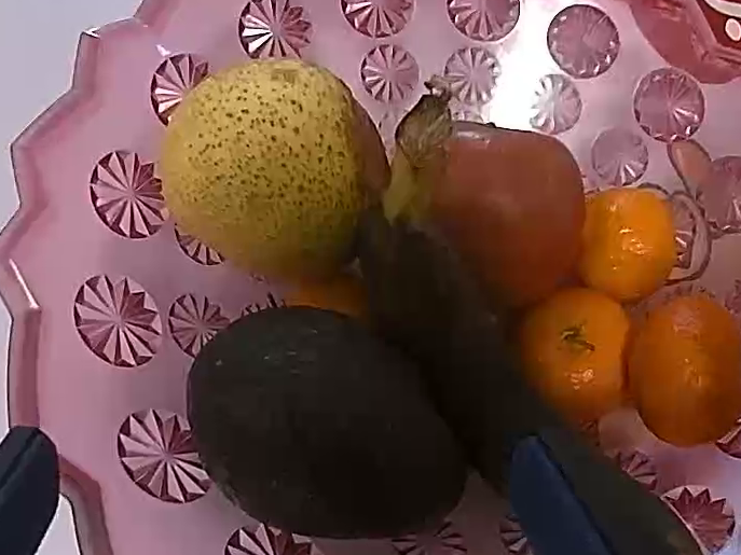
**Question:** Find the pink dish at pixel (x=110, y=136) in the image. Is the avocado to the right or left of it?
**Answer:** Right

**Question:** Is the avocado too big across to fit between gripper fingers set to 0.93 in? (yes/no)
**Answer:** Yes

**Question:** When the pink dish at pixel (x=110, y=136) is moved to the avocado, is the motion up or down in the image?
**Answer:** Down

